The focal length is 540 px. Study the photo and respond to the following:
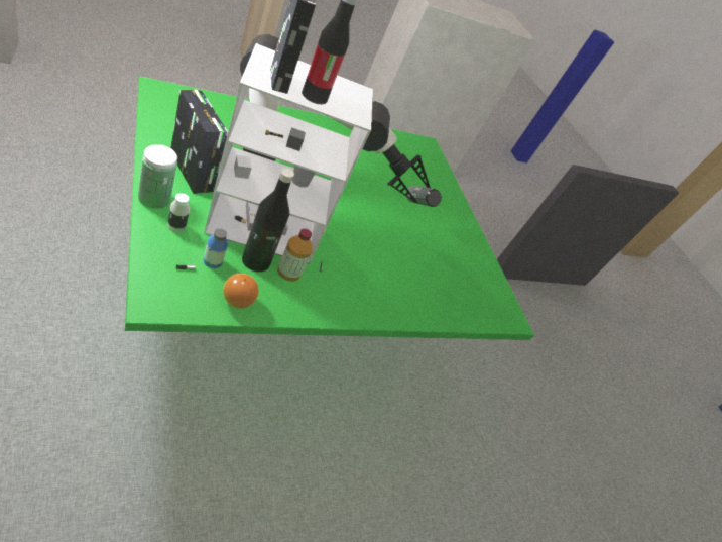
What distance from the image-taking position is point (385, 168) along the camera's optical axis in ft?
6.371

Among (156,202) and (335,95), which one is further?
(156,202)

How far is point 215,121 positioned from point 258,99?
5.04 inches

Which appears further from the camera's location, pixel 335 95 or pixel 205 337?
pixel 205 337

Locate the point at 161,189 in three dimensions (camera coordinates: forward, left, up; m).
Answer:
(1.356, 0.499, 0.205)

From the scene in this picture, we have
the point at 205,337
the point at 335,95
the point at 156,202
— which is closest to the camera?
the point at 335,95

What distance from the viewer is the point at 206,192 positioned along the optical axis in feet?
4.959

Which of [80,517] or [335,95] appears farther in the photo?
[80,517]

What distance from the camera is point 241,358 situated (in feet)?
6.466

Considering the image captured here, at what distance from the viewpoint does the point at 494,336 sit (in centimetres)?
158.3

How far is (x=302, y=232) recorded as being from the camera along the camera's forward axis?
132.6 cm

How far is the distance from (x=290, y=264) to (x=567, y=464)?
1.548m

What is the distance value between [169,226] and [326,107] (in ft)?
1.684

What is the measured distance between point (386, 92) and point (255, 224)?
5.638 ft

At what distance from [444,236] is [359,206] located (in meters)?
0.304

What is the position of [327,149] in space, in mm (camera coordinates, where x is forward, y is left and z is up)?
(1332, 83, 299)

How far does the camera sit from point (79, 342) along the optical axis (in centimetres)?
178.6

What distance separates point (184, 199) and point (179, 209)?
0.088 ft

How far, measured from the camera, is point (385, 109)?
153.0cm

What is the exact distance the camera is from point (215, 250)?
4.261 ft

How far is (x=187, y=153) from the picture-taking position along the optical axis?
147.1 centimetres

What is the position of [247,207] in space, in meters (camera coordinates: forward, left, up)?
(1.501, 0.315, 0.177)

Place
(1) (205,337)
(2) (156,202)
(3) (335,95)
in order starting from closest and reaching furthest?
1. (3) (335,95)
2. (2) (156,202)
3. (1) (205,337)
